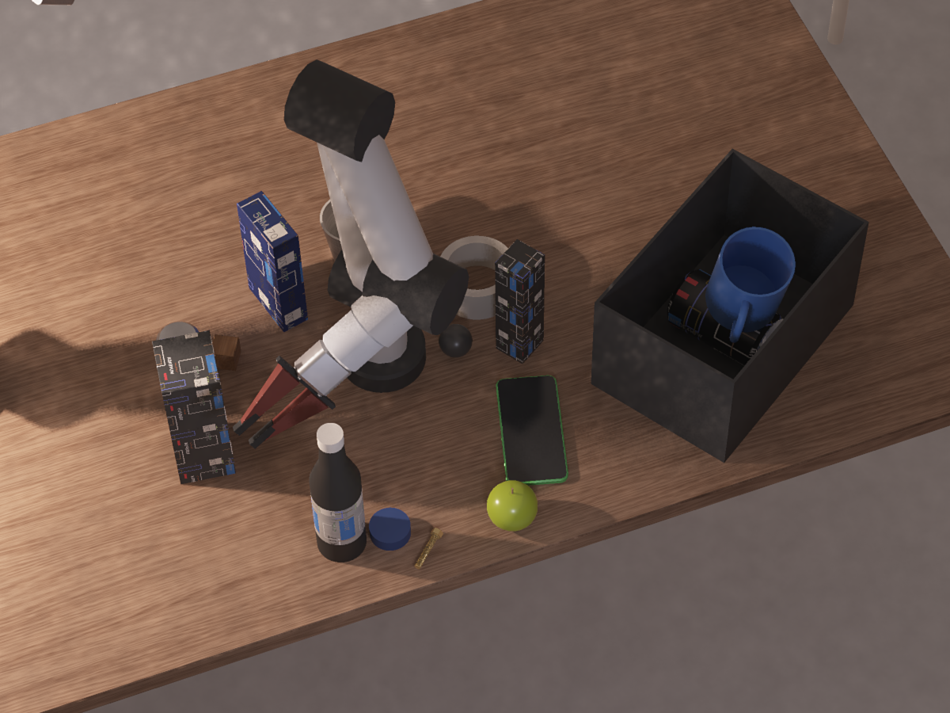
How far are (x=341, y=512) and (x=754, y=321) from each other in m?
0.563

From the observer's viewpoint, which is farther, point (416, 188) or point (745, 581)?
point (745, 581)

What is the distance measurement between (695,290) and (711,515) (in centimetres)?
83.9

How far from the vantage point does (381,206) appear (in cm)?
266.8

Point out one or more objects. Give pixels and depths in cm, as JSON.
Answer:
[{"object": "box", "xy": [272, 261], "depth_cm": 299.9}, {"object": "mug", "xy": [750, 280], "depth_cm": 302.6}]

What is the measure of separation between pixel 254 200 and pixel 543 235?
408 mm

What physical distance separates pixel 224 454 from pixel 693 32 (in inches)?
37.43

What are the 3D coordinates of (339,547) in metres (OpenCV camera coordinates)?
(-0.161, 0.225, 2.884)

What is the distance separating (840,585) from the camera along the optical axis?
3.732 m

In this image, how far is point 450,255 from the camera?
3.123m

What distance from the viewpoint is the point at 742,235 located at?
294.3cm

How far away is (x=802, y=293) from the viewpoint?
10.284ft

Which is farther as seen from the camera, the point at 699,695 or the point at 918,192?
the point at 918,192

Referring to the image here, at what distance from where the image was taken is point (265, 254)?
3.013 m

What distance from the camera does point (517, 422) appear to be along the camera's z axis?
301.7cm

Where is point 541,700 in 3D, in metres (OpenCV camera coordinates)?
(0.098, 0.511, 3.624)

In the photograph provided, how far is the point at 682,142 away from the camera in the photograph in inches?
129.50

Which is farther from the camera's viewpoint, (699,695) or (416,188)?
(699,695)
